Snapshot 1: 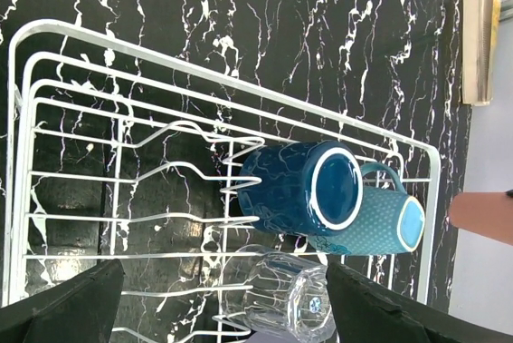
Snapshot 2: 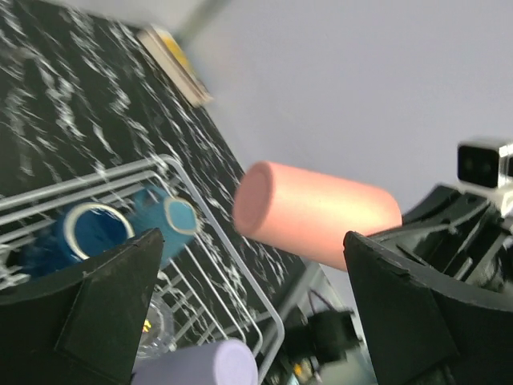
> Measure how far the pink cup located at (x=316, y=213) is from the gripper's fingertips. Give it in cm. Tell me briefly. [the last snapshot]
The gap is 9.9 cm.
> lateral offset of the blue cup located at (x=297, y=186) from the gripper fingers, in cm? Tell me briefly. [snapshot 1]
For the blue cup located at (x=297, y=186): 5.6 cm right.
